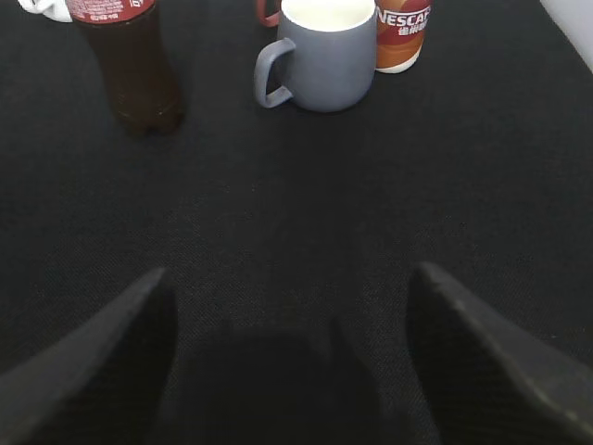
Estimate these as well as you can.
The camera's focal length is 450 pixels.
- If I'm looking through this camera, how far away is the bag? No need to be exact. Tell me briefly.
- I can't see the bag here.
